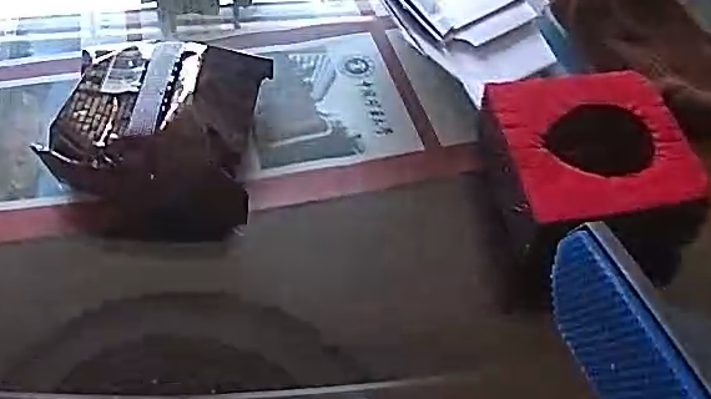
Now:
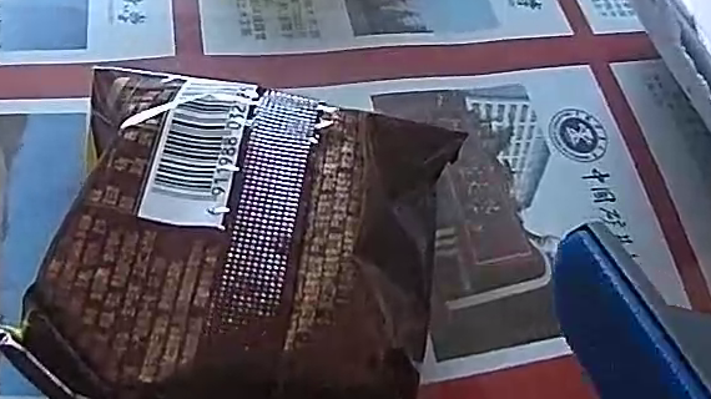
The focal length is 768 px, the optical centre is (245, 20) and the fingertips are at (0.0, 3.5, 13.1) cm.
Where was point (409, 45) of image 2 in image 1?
[255, 31]
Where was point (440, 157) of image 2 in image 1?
[258, 74]
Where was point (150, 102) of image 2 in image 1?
[106, 54]
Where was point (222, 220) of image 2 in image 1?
[134, 93]
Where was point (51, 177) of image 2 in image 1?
[63, 107]
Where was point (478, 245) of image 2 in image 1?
[286, 117]
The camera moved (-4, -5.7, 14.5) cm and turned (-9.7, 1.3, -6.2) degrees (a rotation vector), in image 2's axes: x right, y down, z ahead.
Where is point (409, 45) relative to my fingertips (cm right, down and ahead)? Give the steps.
In image 1: (255, 31)
Lens distortion: small
With the camera's turn undone = (255, 31) rotated by (9.7, -1.3, 6.2) degrees = (243, -100)
Parallax in x = 243 - 409 = -166 px
Pixels from centre = 243 - 245 = -2 px
Depth = (focal length × move right - pixels from centre × move ahead) / parallax = (768 × (-4) - (-2) × 14.5) / (-166) = (-3072 - (-29)) / (-166) = -3043 / (-166) = 18.3 cm
Right of the camera = (x - centre x) × depth / focal length = (409 - 245) × 18.3 / 768 = 3.9 cm
Down from the camera = (y - centre y) × depth / focal length = (45 - 20) × 18.3 / 768 = 0.6 cm
From the fingertips = (right, down, depth) - fingertips = (3.9, 0.6, 18.3) - (0.0, 3.5, 13.1) = (3.9, -2.9, 5.2) cm
Between the fingers? no
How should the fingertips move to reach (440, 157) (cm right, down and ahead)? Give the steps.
In image 1: (258, 74)
Lens distortion: small
With the camera's turn undone = (258, 74) rotated by (9.7, -1.3, 6.2) degrees = (242, -56)
Parallax in y = -56 - 157 = -213 px
Pixels from centre = -56 - 20 = -76 px
Depth = (focal length × move down - pixels from centre × move ahead) / parallax = (768 × (-5.7) - (-76) × 14.5) / (-213) = (-4377.6 - (-1102)) / (-213) = -3275.6 / (-213) = 15.4 cm
Right of the camera ≈ 4.1 cm
Down from the camera ≈ 2.9 cm
From the fingertips = (right, down, depth) - fingertips = (4.1, 2.9, 15.4) - (0.0, 3.5, 13.1) = (4.1, -0.6, 2.3) cm
Between the fingers? no
